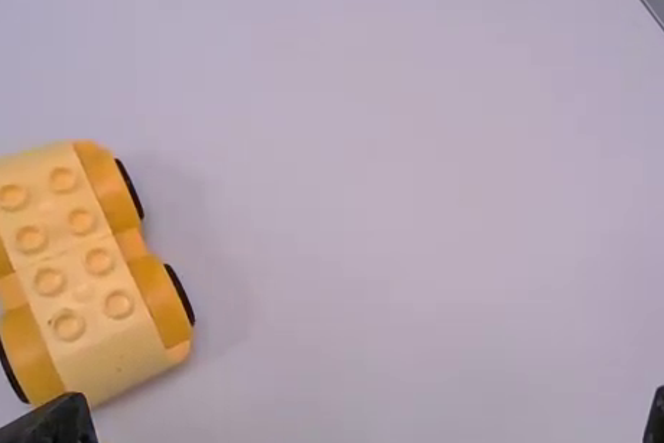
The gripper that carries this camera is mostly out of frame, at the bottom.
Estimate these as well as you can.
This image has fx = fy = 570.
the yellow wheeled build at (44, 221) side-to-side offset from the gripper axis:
left: 0.107 metres
